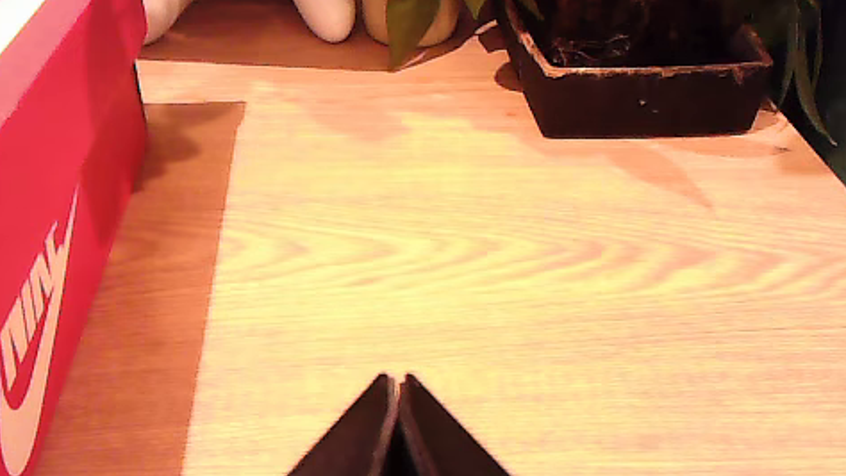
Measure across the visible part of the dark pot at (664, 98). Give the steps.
Real size: about 13.4 cm
Edge pixels: (514, 64), (763, 97)
Apparent size = sqrt((763 - 514)^2 + (97 - 64)^2) = 251 px
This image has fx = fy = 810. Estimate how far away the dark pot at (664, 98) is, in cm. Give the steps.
Depth = focal length * real size / apparent size = 810 * 13.4 / 251 = 43.2 cm
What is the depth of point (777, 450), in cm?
27.6
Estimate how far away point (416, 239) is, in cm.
37.1
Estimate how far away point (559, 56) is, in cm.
47.7
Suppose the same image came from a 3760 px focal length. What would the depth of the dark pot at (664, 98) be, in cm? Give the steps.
Depth = focal length * real size / apparent size = 3760 * 13.4 / 251 = 200.7 cm
